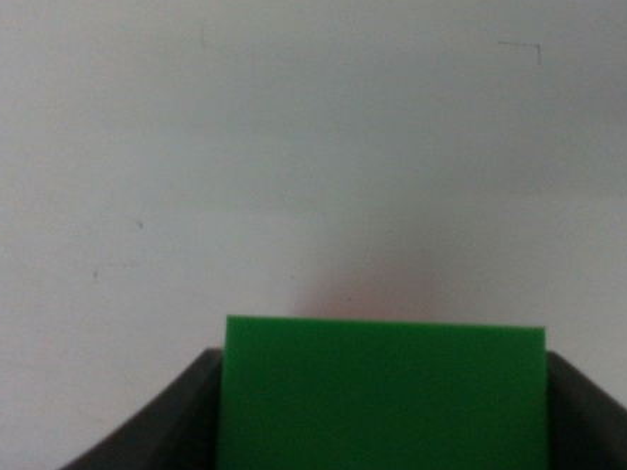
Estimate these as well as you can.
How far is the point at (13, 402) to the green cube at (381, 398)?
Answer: It's about 13.4 cm.
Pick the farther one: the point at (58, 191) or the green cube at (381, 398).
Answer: That would be the point at (58, 191).
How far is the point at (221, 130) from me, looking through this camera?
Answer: The camera is 20.7 cm from the point at (221, 130).
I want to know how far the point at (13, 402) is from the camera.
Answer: It's roughly 19.3 cm from the lens.
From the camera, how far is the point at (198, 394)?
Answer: About 9.8 cm from the camera.
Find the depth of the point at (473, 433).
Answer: Estimated at 10.4 cm.
